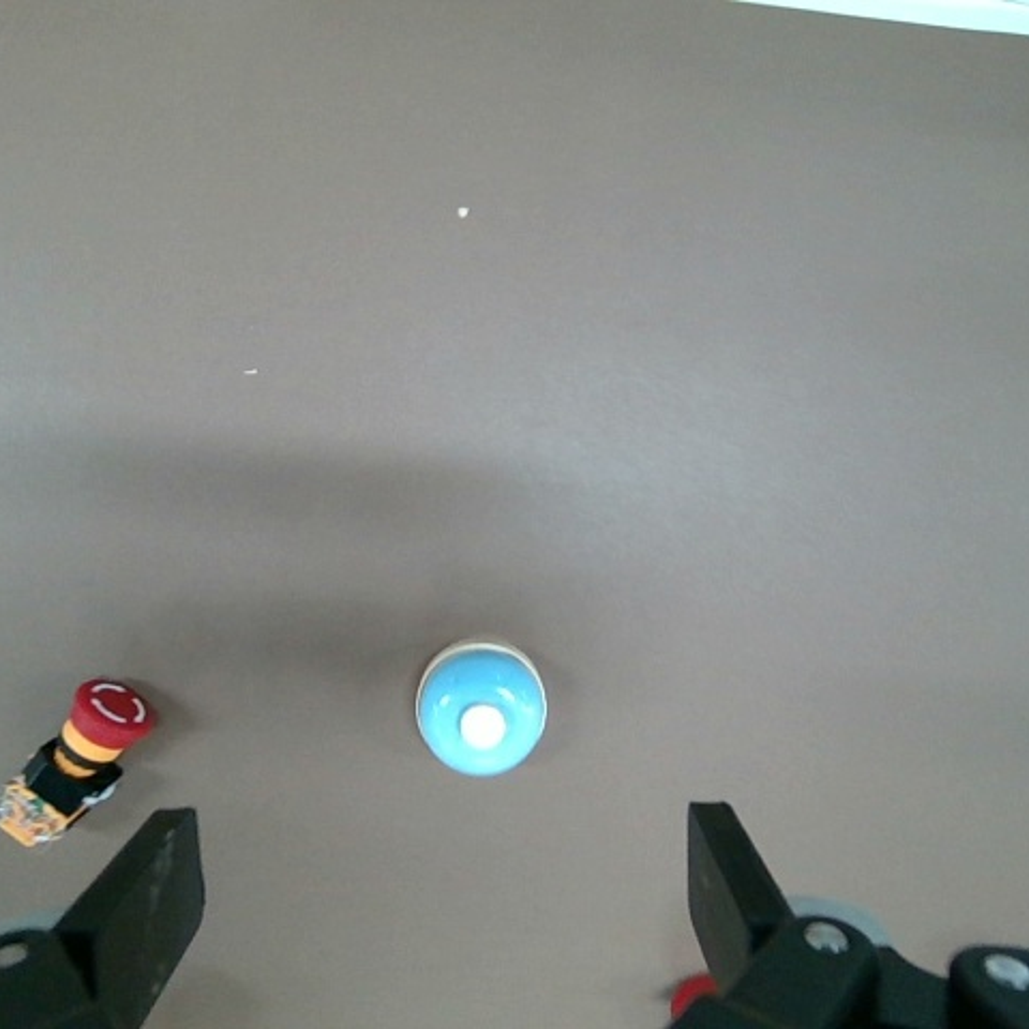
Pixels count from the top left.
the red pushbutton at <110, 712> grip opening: 4 centimetres
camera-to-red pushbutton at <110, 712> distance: 38 centimetres
